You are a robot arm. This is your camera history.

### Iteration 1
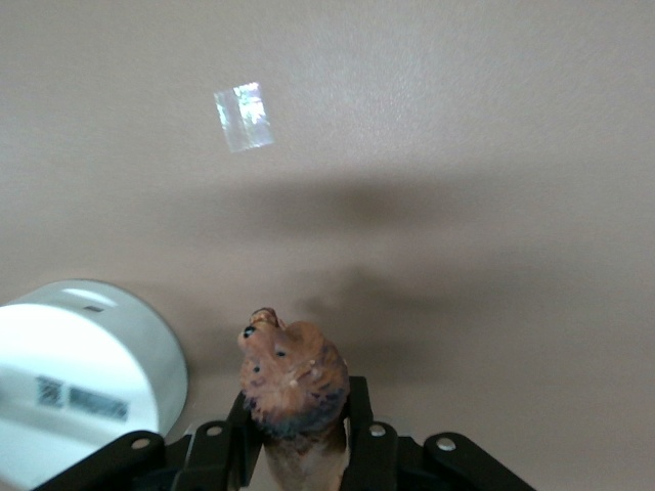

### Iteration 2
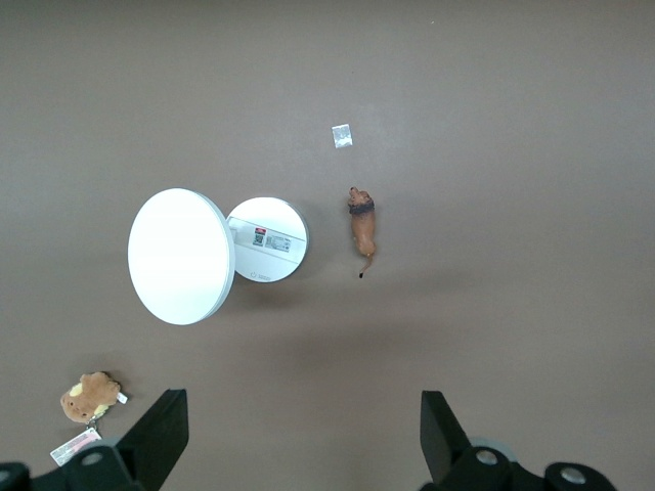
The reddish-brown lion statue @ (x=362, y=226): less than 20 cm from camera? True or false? False.
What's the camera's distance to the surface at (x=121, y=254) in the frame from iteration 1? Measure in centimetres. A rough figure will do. 22 cm.
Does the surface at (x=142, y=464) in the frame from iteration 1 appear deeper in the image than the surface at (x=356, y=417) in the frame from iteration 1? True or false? False.
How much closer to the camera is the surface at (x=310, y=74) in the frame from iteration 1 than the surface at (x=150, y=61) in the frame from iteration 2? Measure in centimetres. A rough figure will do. 36 cm.
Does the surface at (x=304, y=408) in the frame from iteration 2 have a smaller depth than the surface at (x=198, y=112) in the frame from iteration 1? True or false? False.
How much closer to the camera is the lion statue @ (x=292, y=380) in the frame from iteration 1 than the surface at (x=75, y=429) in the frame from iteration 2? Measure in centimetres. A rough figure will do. 50 cm.
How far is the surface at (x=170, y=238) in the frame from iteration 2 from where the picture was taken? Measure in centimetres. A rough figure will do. 34 cm.
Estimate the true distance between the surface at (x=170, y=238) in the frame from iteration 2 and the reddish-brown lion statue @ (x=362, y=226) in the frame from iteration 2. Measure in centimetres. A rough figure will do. 25 cm.
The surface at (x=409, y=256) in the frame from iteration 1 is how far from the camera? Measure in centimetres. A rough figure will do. 21 cm.
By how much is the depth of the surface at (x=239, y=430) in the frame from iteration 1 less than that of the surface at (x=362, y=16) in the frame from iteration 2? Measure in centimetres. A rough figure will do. 41 cm.
